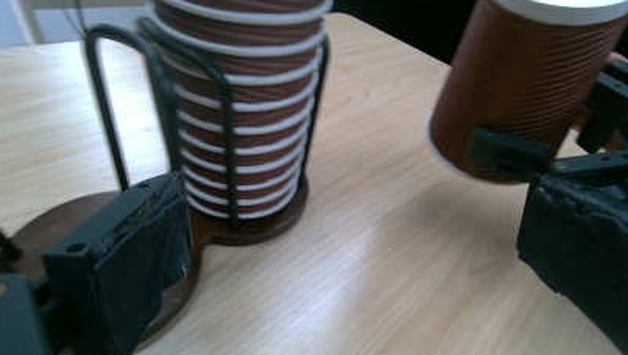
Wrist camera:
- Straight-line distance, the spot at pixel <596, 58> to the spot at pixel <89, 150>, in centimeters? Round it. Format: JSON
- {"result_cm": 34}
- I'd like to know the distance between the spot at pixel <270, 223> and the spot at pixel <547, 231>. Measure in centimeters. Round it. Format: JSON
- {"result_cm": 18}
- How far is the spot at pixel <88, 36> located from the spot at pixel <214, 235>, in centimeters? Round it. Format: JSON
- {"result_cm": 13}
- Depth reading at the spot at pixel <88, 36>, in centimeters? Round it. Format: JSON
- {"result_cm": 16}
- Which has the larger distance to the camera, the spot at pixel <214, 235> or the spot at pixel <89, 150>? Format: JSON
- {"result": "spot at pixel <89, 150>"}
